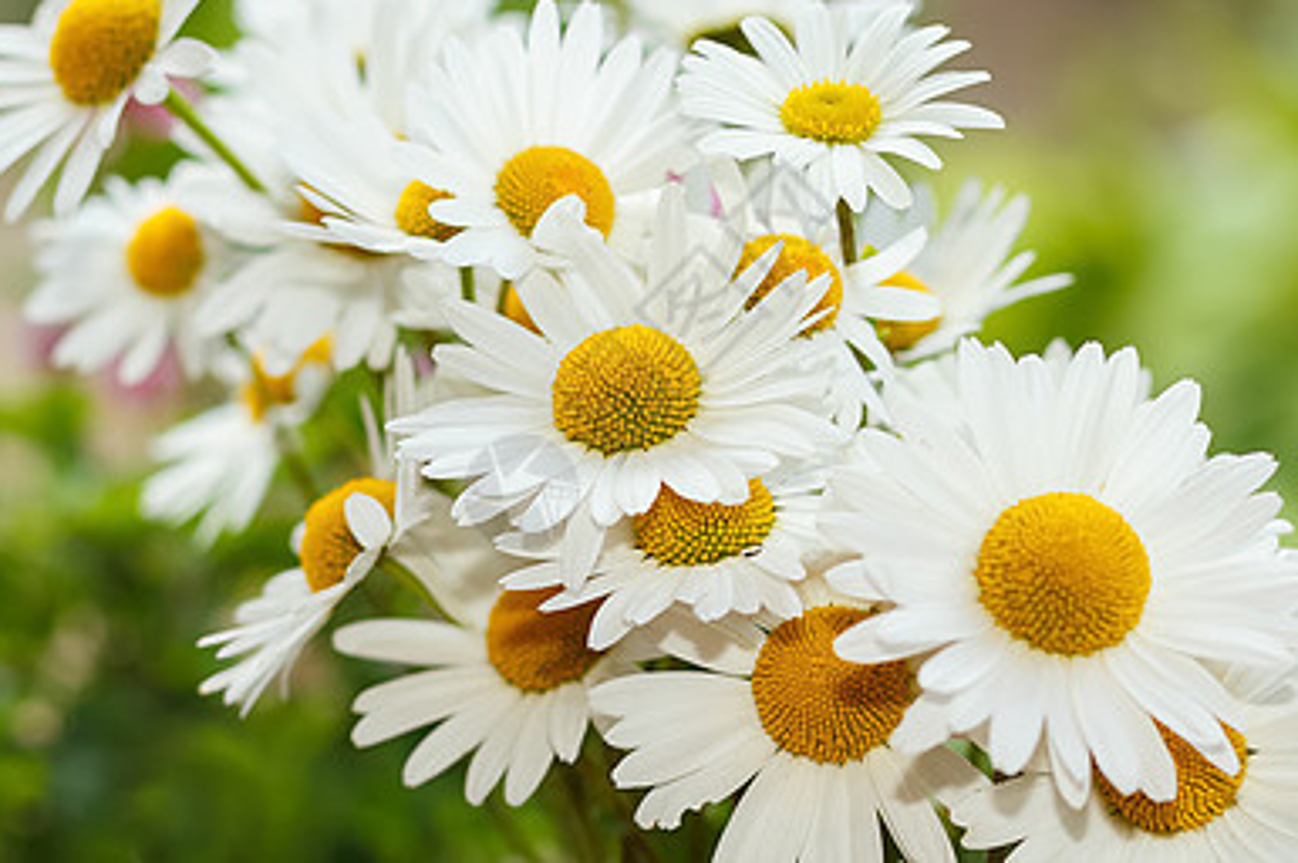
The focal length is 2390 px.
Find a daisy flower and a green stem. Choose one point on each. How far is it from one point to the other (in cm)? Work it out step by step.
Daisy flower: at (1063, 564), depth: about 28.5 cm
Green stem: at (210, 139), depth: about 34.4 cm
Difference in the image plane: about 12.6 cm
Depth difference = 34.4 - 28.5 = 5.9 cm
Total distance = sqrt(difference in the image plane^2 + depth difference^2) = sqrt(12.6^2 + 5.9^2) = 13.9 cm
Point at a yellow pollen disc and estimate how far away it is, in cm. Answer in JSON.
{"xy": [1063, 574], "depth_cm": 28.5}
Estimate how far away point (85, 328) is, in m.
0.40
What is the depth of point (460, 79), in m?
0.33
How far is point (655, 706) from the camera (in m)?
0.30
